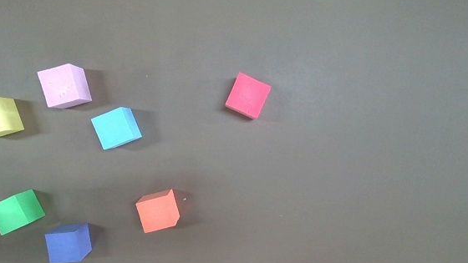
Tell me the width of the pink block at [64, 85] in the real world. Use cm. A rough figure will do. Around 8 cm across.
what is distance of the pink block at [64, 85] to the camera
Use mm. Approximately 561 mm.
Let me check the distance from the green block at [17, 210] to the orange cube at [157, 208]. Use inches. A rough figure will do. Close to 10 in.
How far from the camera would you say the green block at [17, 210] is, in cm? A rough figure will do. Depth: 59 cm.
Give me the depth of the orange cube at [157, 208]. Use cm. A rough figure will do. The orange cube at [157, 208] sits about 59 cm away.
